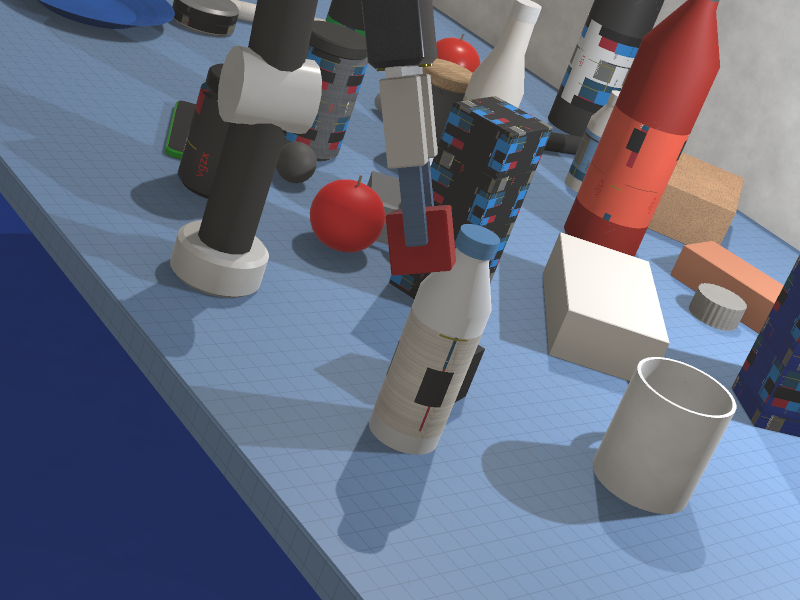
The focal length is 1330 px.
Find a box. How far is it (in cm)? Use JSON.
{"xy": [697, 202], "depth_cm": 158.4}
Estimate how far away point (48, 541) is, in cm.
217.9
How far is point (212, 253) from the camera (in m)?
1.11
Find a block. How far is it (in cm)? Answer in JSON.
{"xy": [426, 254], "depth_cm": 79.3}
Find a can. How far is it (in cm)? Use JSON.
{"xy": [207, 16], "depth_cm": 169.9}
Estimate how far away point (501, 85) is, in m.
1.41
